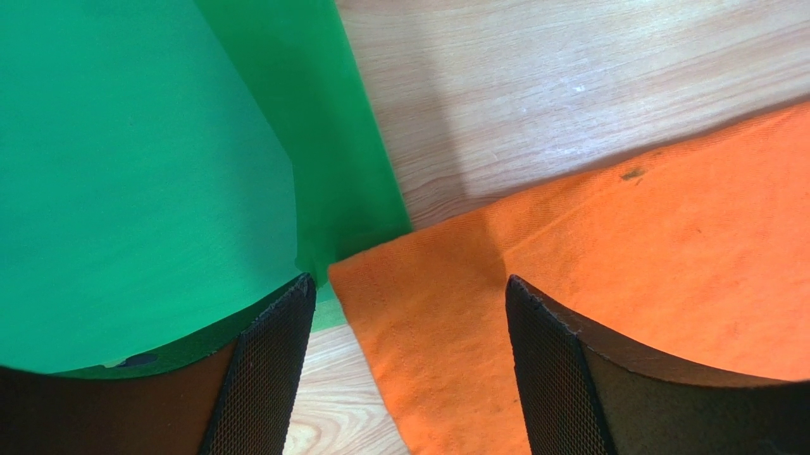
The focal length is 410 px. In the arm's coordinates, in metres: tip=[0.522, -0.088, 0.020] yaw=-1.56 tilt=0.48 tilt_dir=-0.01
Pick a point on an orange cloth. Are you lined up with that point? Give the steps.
Orange cloth: at (659, 241)
Spot straight below the gripper: (408, 283)
Offset right in the picture ~ 0.091 m
Offset up in the picture ~ 0.015 m
Picture right, in the arm's axes = (cos(yaw), sin(yaw)) = (cos(-1.56), sin(-1.56)) = (0.011, -1.000)
Picture up, in the arm's axes = (-sin(yaw), cos(yaw)) = (1.000, 0.011)
Move = offset right * picture right + offset up * picture up = 0.091 * (0.011, -1.000) + 0.015 * (1.000, 0.011) = (0.016, -0.091) m
Goal = tip + move = (0.522, -0.088) + (0.016, -0.091) = (0.538, -0.179) m
Length of the move = sqrt(0.016**2 + (-0.091)**2) = 0.092 m
Lined up (within 0.02 m)? 0.092 >= 0.02, so no
